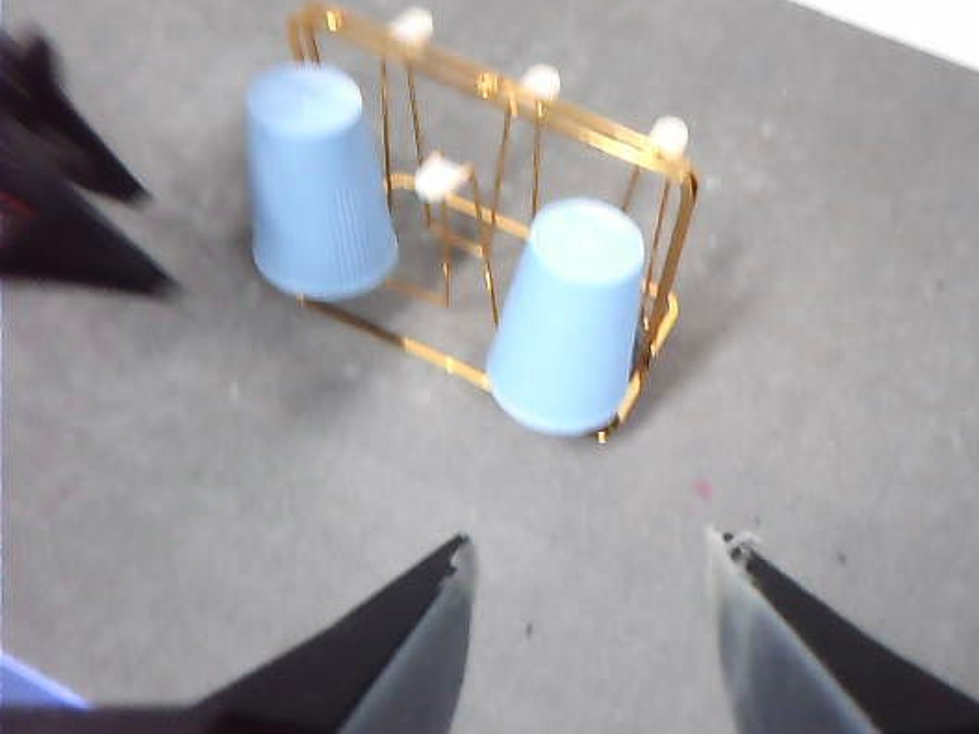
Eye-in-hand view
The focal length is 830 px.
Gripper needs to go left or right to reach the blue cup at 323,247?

left

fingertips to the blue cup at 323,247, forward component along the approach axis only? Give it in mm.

343

